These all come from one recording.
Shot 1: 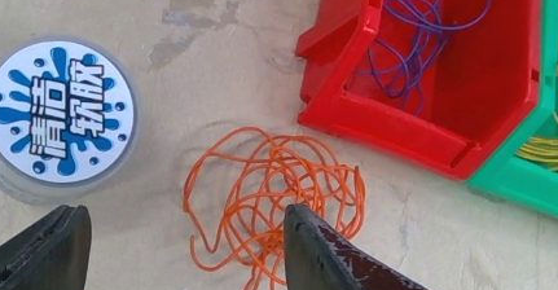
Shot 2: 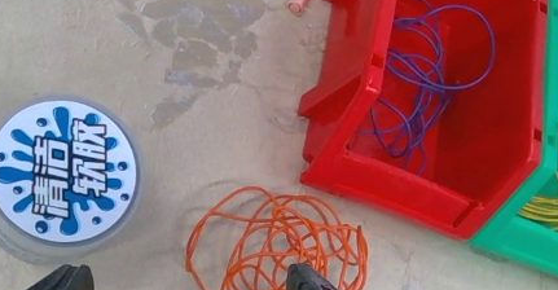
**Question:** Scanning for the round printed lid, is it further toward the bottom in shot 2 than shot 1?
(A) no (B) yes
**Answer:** (B) yes

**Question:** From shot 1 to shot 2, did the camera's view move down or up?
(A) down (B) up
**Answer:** (B) up

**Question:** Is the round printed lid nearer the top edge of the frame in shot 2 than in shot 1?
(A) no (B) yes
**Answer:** (A) no

